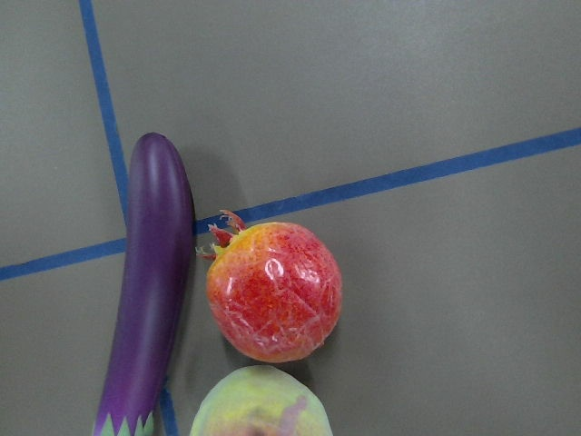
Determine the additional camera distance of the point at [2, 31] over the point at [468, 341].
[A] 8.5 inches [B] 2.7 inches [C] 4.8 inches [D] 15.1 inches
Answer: [B] 2.7 inches
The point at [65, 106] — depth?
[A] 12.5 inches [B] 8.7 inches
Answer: [A] 12.5 inches
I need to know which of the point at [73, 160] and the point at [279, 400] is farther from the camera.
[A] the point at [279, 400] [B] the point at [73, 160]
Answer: [B] the point at [73, 160]
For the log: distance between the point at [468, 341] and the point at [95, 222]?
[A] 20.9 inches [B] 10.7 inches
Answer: [B] 10.7 inches
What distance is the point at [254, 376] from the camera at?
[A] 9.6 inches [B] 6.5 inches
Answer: [A] 9.6 inches
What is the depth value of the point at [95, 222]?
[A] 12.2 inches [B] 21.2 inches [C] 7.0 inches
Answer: [A] 12.2 inches
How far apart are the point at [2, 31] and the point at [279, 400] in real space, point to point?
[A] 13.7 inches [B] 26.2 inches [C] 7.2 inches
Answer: [A] 13.7 inches
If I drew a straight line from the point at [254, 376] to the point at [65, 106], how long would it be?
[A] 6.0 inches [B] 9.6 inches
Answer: [B] 9.6 inches
